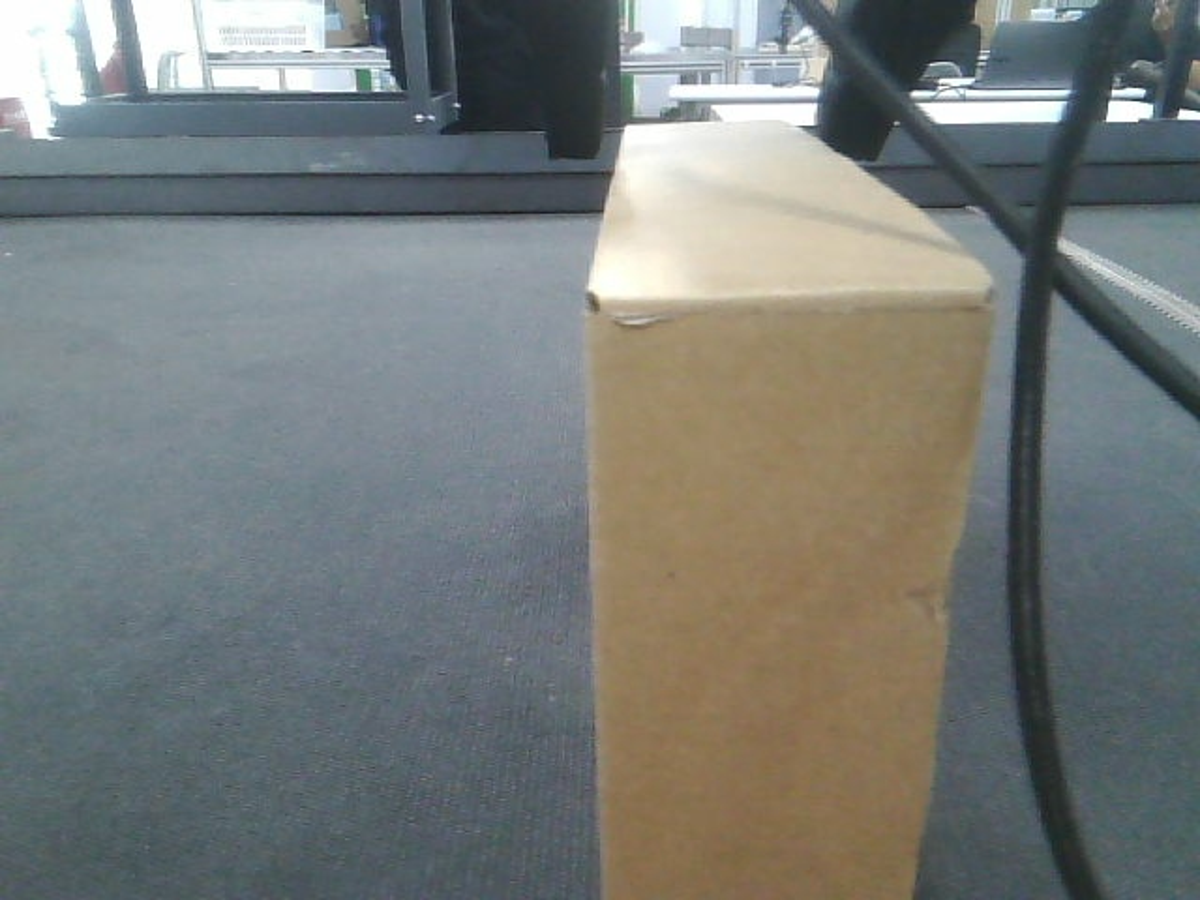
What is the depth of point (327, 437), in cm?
47.2
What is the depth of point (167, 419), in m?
0.504
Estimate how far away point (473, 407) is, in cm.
51.1
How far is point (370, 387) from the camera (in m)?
0.542
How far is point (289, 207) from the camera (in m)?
0.977
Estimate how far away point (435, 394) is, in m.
0.535
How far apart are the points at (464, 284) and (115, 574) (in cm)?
44.0
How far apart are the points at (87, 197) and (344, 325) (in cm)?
53.6
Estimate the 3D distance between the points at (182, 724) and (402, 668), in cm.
6.5
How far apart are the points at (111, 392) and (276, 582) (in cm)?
27.0
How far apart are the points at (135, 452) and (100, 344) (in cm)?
20.6
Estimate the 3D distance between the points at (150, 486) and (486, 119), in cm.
227.0
